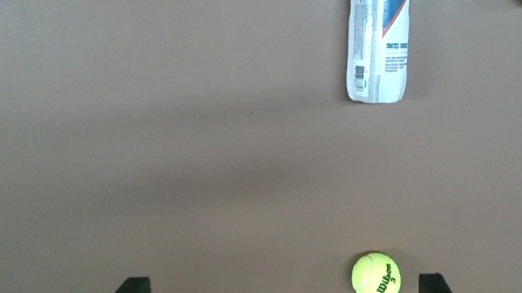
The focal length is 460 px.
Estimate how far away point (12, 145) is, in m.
0.638
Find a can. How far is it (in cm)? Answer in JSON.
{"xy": [381, 12], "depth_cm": 52.3}
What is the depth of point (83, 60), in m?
0.612
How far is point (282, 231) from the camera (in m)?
0.657
